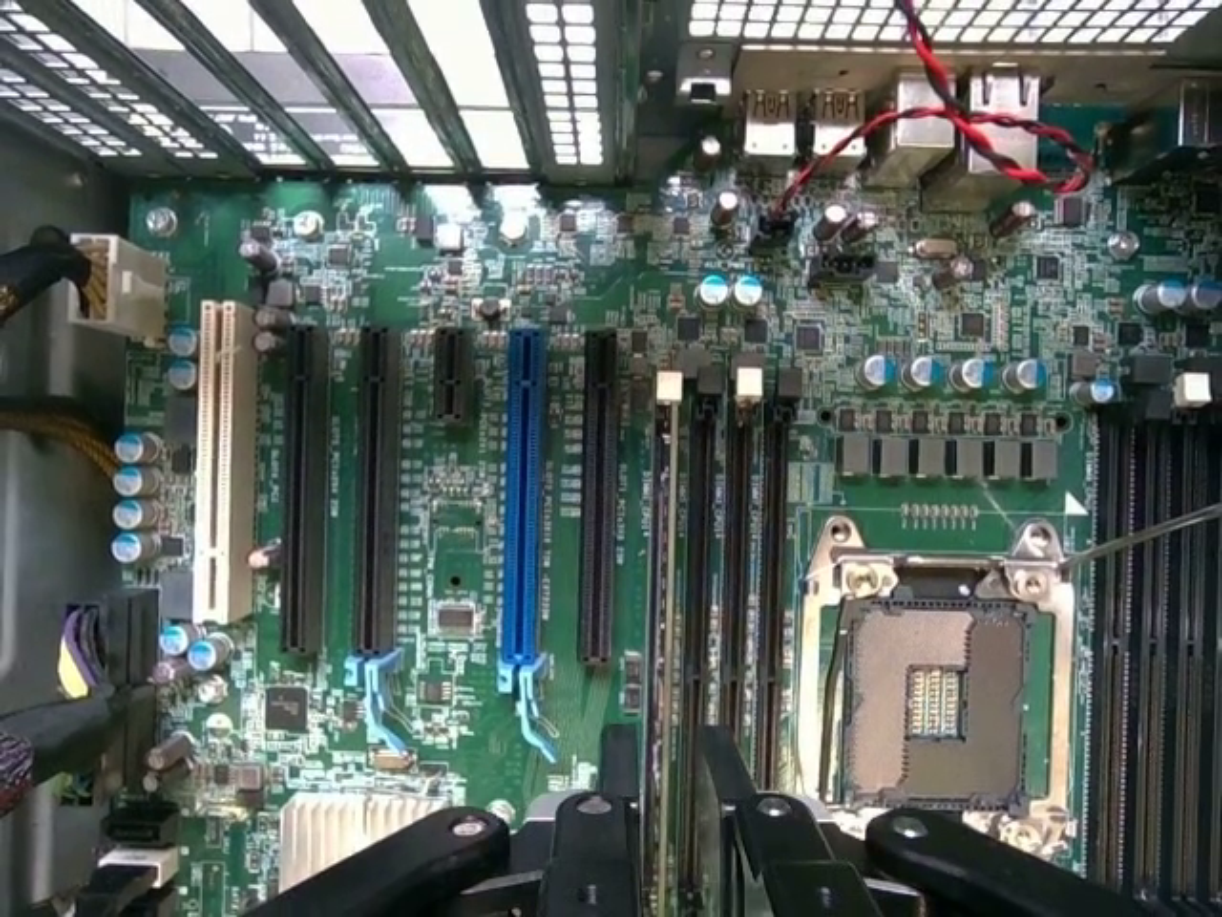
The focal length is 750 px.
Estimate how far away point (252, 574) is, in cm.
20.9
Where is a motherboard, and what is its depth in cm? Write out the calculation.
Position in the image: (506, 469)
Edge pixels: (117, 543), (1091, 538)
Size in the image = √((1091 - 117)² + (543 - 538)²) = 974 px
Real size ≈ 26.9 cm
Depth = focal length × real size / size in the image = 750 × 26.9 / 974 = 20.7 cm
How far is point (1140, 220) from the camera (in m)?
0.21
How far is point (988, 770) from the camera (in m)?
0.21
